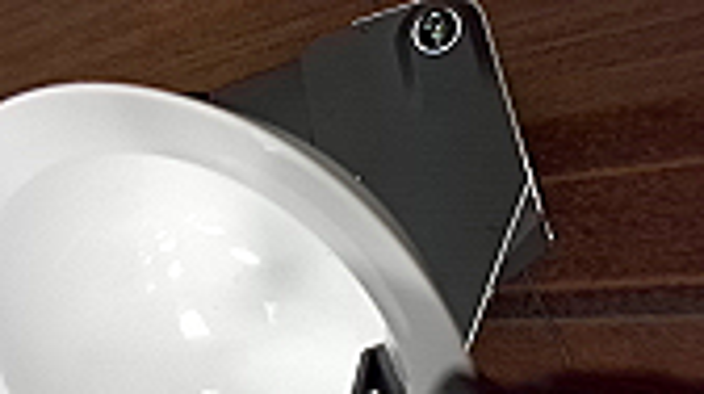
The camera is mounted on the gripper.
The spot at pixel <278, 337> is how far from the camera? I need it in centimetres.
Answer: Somewhere near 15.7 centimetres.
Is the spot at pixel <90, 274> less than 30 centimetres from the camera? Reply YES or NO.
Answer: YES
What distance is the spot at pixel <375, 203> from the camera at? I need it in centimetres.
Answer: Approximately 12.5 centimetres.
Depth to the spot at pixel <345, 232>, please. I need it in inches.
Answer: Depth: 4.8 inches.
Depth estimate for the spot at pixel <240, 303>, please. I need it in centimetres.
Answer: I'd say 15.5 centimetres.
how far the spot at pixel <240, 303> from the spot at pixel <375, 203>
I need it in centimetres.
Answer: It comes to 7.4 centimetres.
